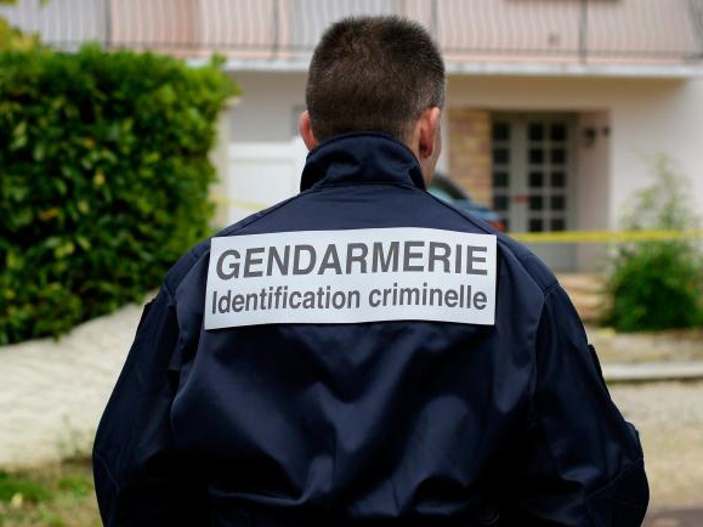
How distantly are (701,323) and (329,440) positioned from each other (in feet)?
39.2

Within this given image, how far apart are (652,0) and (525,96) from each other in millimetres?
2380

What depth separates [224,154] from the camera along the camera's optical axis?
338 inches

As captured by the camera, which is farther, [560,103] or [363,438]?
[560,103]

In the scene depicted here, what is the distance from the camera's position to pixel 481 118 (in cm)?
1938

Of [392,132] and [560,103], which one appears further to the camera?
[560,103]

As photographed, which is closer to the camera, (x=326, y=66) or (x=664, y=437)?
(x=326, y=66)

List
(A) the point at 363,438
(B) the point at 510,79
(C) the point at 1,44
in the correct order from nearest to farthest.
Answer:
1. (A) the point at 363,438
2. (C) the point at 1,44
3. (B) the point at 510,79

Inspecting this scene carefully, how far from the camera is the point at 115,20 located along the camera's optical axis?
18.0 metres

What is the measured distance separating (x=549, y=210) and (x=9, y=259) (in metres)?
13.4

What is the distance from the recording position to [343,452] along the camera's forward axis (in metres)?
2.26

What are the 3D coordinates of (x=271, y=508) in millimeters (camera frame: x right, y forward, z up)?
(-136, 2357, -415)

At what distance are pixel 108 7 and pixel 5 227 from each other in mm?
10785

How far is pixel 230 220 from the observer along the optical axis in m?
8.73

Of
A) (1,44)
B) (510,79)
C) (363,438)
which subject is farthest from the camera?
(510,79)

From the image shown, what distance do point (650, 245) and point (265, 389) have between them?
1206 centimetres

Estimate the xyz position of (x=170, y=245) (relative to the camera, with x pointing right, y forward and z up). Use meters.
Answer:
(-1.06, 8.04, 0.11)

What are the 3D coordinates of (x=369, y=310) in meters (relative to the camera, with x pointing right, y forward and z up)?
(0.03, 2.34, -0.08)

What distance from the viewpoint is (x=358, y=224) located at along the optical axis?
8.03ft

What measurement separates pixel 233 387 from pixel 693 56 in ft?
60.1

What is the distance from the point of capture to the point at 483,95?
62.4ft

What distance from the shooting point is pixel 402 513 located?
89.4 inches

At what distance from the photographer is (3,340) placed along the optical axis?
772 cm
